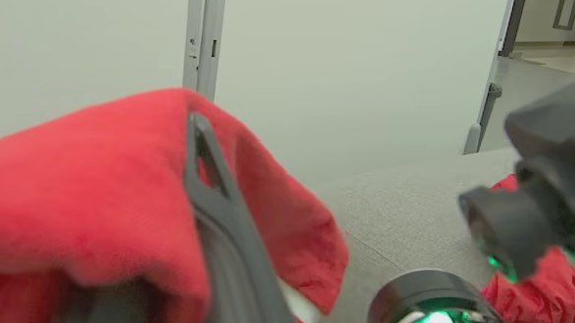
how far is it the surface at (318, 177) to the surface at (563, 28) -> About 435.6 cm.
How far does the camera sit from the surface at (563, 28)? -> About 475.8 cm.
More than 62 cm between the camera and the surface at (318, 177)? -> Yes.
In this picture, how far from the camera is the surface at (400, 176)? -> About 79.0 cm.
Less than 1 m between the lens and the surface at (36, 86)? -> Yes.
